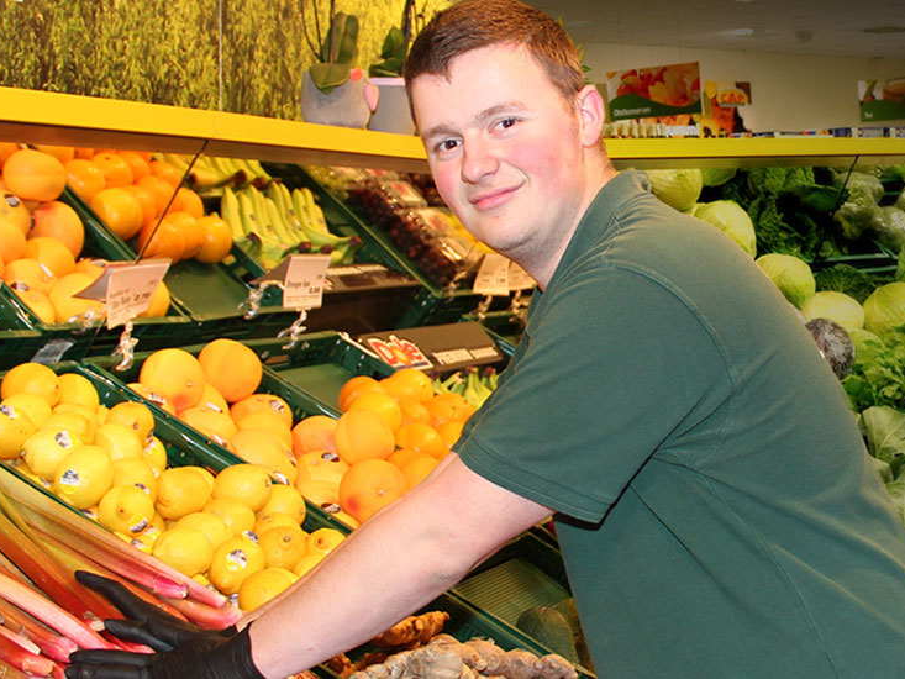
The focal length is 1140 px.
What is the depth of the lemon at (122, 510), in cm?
224.4
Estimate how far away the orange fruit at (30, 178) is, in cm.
279.3
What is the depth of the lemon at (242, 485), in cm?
244.5
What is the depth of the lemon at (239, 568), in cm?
224.4
